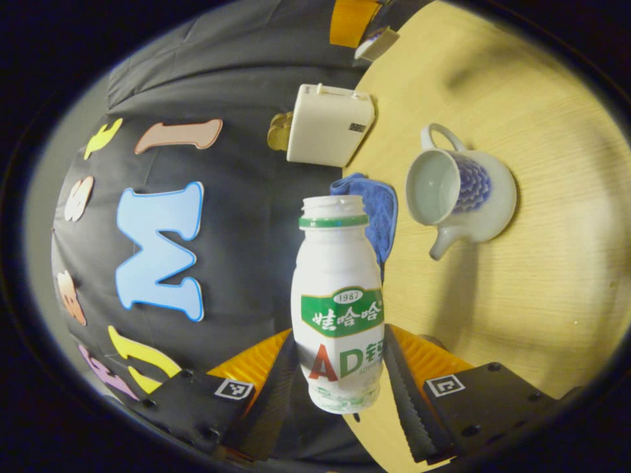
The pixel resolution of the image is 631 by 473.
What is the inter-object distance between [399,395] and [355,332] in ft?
0.150

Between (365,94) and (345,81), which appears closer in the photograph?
(365,94)

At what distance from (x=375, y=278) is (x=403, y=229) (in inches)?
8.51

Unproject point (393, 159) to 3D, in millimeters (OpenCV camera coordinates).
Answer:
(132, -153, 330)

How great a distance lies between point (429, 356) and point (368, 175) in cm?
42.4

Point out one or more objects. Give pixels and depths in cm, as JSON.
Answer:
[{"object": "teapot", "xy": [459, 190], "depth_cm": 10.8}, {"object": "bottle", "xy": [338, 309], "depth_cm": 9.5}]

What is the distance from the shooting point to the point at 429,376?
0.210 ft

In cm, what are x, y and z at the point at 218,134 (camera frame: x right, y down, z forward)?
(-33.0, -38.0, 57.1)

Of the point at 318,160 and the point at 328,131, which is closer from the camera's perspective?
the point at 328,131

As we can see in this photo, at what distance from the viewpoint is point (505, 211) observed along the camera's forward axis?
4.23 inches

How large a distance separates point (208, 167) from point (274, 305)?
477 millimetres

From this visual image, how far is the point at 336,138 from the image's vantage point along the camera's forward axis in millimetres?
453

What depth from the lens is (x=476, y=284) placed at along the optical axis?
0.150 m

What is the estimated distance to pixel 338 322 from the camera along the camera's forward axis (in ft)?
0.313

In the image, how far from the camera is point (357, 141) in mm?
457

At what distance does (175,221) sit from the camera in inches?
18.70

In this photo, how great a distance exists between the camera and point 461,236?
132 millimetres

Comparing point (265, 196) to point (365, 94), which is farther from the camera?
point (265, 196)
